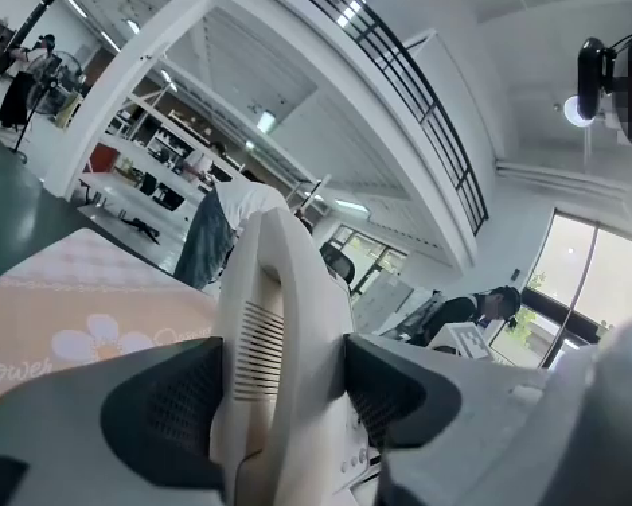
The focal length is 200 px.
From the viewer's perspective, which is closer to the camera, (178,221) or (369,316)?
(178,221)

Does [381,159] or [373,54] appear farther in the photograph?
[381,159]

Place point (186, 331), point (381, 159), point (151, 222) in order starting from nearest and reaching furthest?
point (186, 331) < point (151, 222) < point (381, 159)

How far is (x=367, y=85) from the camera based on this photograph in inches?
62.49

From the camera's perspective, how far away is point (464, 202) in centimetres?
292.9

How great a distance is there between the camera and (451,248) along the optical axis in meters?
2.830

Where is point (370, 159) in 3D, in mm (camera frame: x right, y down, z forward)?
(823, -1348, 2778)

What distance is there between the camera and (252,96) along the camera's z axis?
2.872m

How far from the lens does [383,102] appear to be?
1.682 metres

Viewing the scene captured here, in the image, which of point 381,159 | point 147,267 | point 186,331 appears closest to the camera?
point 186,331

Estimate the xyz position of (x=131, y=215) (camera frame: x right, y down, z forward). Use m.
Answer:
(-2.419, -0.452, 1.998)

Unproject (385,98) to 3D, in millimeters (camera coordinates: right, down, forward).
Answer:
(711, -1450, 1619)

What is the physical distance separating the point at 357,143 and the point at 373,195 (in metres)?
0.990

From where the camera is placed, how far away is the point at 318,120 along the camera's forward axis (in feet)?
8.558

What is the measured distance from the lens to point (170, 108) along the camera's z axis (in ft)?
12.471

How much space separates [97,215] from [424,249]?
16.931ft

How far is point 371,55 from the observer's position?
1714 millimetres

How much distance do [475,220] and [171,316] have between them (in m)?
4.249

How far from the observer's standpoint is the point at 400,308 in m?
3.435

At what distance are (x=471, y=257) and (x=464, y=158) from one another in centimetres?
157.9

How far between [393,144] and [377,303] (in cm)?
280.0

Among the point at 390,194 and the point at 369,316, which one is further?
the point at 369,316

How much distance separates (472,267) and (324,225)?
132.84 inches
